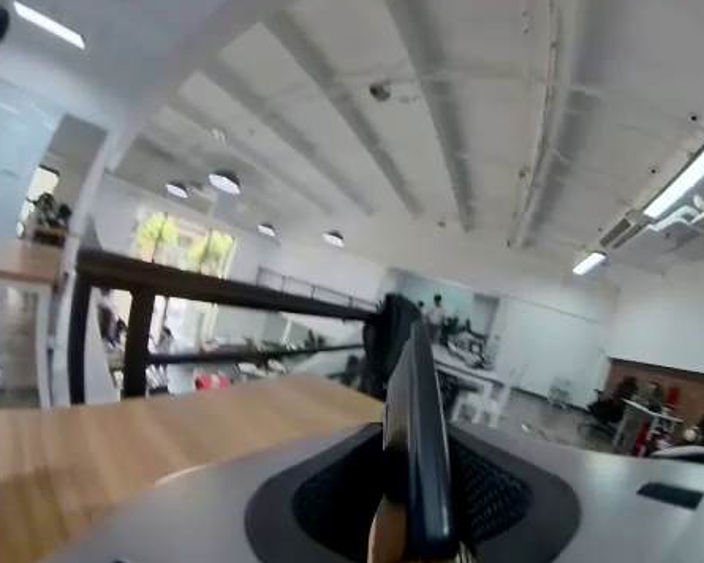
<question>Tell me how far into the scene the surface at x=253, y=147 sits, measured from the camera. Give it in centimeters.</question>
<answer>515.4 cm.</answer>
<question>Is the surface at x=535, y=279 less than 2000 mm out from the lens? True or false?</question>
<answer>False.</answer>
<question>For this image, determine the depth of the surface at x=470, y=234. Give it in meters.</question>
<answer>5.540 m.</answer>
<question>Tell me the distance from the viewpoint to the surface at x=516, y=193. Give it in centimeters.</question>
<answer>335.4 cm.</answer>
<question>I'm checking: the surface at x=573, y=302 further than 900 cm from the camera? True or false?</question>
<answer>False.</answer>
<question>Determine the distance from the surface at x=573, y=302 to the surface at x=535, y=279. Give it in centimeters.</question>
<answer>106.0 cm.</answer>
